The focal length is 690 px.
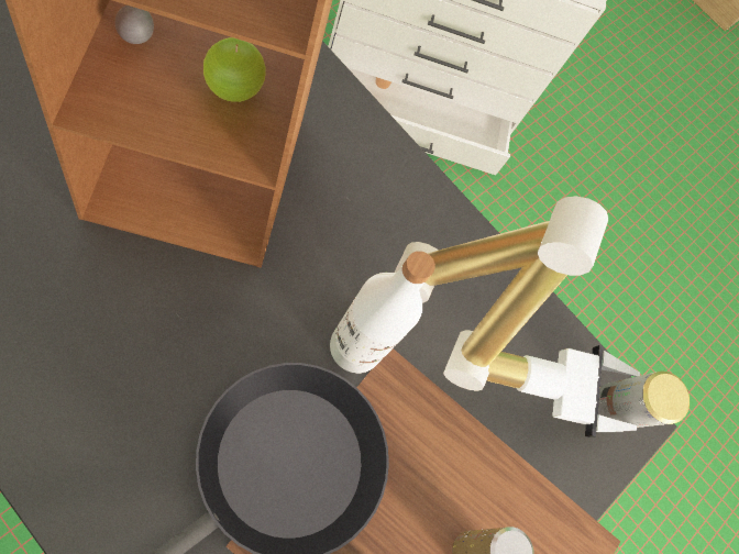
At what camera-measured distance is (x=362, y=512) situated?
33.72 inches

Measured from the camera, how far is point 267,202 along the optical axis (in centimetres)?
101.6

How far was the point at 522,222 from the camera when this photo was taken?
7.067ft

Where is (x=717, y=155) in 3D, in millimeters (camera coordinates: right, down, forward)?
(1226, -428, 2454)

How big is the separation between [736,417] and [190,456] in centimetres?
179.8

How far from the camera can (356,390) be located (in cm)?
89.9

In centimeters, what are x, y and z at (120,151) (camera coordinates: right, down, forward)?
(-36.2, -18.3, 99.1)

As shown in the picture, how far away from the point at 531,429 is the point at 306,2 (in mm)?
667

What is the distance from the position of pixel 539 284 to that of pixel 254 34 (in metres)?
0.38

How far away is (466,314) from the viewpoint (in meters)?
1.03

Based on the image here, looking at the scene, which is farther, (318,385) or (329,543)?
(318,385)

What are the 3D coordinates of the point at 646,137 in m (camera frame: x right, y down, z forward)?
(0.957, -0.482, 2.406)

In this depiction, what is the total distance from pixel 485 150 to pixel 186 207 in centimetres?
128.8

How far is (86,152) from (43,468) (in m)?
0.40

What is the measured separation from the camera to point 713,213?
2349 millimetres

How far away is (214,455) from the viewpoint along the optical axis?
2.821 feet

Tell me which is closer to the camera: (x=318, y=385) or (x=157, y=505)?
(x=157, y=505)

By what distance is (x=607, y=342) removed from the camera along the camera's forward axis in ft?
6.78

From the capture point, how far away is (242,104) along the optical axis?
0.80 metres

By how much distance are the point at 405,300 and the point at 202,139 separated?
11.49 inches
